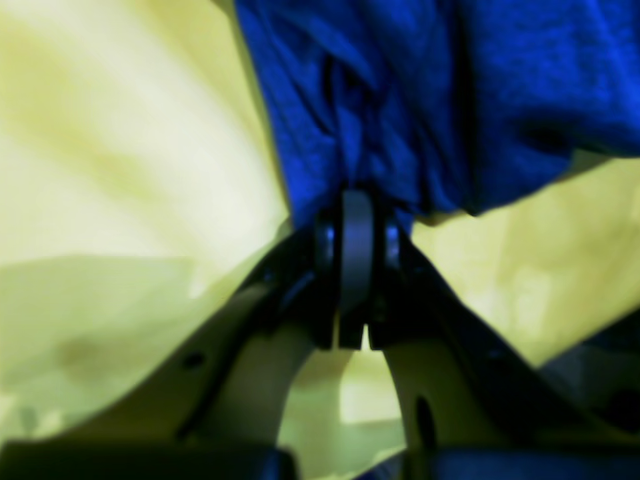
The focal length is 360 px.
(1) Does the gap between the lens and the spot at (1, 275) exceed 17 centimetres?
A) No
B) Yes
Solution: A)
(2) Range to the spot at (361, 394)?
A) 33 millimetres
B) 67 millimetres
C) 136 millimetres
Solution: C)
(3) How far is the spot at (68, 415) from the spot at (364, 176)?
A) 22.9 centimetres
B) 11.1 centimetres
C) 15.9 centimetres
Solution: B)
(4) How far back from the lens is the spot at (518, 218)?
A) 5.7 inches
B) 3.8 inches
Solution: A)
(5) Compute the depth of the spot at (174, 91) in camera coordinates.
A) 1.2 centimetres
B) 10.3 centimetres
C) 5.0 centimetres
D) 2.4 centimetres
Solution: B)
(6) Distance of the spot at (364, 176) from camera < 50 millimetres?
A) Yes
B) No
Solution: B)
